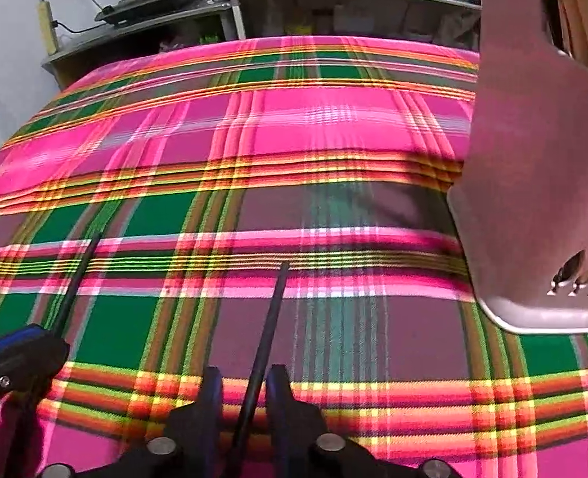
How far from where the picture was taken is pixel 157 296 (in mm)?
150

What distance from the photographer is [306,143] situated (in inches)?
8.80

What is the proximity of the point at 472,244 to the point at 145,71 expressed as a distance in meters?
0.445

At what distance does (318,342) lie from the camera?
13.0 centimetres

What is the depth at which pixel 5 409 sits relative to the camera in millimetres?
108

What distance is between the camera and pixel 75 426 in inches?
4.20

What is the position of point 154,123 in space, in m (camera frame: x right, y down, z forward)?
(-0.116, -0.104, 0.272)

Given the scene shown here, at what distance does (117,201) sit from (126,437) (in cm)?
15.0

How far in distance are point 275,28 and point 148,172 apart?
128.9 centimetres

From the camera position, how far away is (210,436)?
73 millimetres

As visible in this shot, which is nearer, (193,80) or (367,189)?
(367,189)

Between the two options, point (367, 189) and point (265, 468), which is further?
point (367, 189)

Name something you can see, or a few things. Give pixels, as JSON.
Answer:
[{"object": "basket", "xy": [564, 185]}]

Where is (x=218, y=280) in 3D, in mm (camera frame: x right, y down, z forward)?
(-34, 19, 154)

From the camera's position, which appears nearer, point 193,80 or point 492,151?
point 492,151

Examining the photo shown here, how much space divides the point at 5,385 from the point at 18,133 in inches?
16.15

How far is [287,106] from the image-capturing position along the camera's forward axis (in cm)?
26.4

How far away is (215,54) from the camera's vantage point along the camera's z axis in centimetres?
41.1
